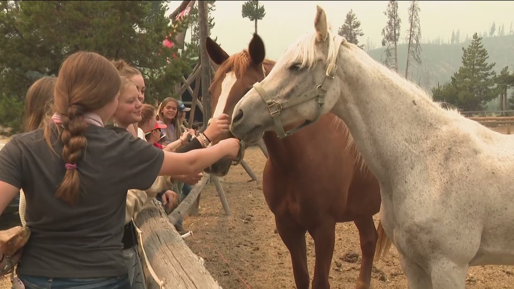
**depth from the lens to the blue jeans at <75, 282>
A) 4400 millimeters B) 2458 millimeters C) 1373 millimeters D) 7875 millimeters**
C

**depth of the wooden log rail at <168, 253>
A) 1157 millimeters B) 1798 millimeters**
B

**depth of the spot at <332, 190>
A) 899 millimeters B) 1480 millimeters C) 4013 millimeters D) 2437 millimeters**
D

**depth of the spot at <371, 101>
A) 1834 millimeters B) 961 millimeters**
A

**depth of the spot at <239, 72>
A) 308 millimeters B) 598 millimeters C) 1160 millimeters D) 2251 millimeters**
D

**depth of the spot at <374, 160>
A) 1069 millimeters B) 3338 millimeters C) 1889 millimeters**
C

